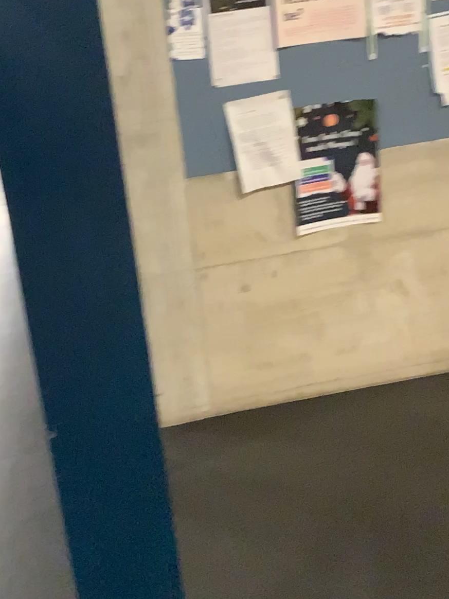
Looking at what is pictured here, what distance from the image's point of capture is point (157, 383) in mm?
2855

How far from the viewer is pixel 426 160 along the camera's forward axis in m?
2.70

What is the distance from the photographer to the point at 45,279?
112 centimetres

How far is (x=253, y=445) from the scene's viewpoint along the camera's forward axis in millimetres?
2680

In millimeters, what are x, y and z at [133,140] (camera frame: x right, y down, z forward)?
(-277, -483, 2473)

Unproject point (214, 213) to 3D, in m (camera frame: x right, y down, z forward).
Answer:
(-0.03, -0.27, 2.63)

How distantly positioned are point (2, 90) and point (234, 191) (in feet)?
5.36

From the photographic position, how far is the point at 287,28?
8.08 feet

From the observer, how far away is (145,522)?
4.21 feet

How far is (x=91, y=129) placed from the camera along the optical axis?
106cm

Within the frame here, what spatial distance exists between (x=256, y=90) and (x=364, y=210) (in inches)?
21.6

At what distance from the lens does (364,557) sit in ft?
7.02

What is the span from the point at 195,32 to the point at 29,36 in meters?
1.51

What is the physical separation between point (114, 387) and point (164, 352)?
158 cm

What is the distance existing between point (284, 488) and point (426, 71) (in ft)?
4.50

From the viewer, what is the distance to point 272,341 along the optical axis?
9.33 feet

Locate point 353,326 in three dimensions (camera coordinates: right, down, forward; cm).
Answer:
(45, 9, 288)
